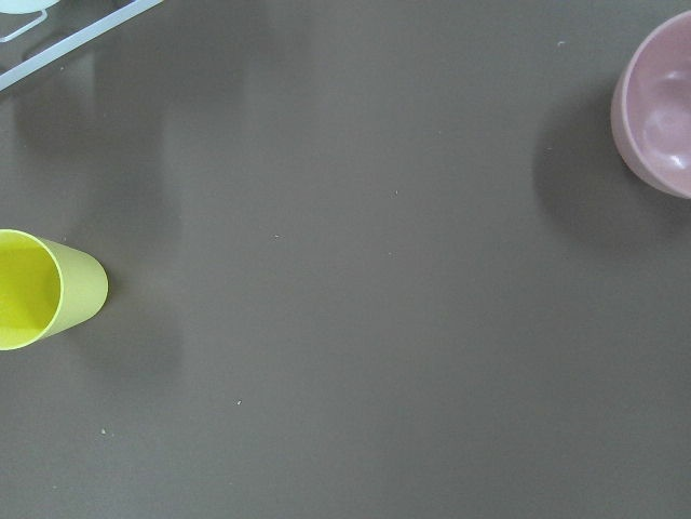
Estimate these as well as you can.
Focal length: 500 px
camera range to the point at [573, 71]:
0.40 m.
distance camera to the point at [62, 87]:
0.40 m.
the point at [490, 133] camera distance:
0.40 m.
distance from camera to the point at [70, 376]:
0.40 m.
